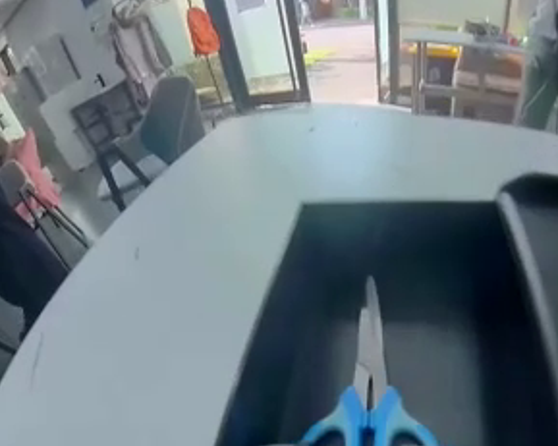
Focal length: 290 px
If I'm looking through this camera, how far away is the spot at (x=139, y=89) (metres)? Return JSON.
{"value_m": 3.42}
in the picture how much farther away the spot at (x=240, y=70) is than the spot at (x=244, y=147)
Report lengths in metres. Return JSON.
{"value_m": 2.78}
The spot at (x=334, y=78) is how far from the camera (metres)? Return JSON.
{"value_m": 2.90}
Tell me the distance from the camera to the spot at (x=136, y=118). Report lengths in metres. Return JSON.
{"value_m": 3.67}
